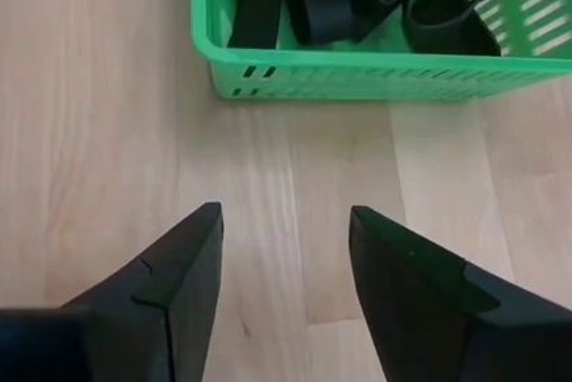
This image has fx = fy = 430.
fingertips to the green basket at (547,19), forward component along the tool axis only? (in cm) Approximately 8.3 centimetres.
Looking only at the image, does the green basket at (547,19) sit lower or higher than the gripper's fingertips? Higher.
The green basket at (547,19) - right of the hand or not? Yes.
